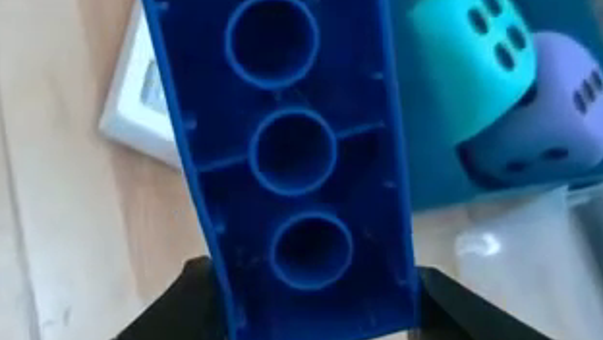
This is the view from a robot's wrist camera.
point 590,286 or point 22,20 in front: point 22,20
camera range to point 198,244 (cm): 29
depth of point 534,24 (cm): 54
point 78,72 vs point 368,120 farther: point 78,72
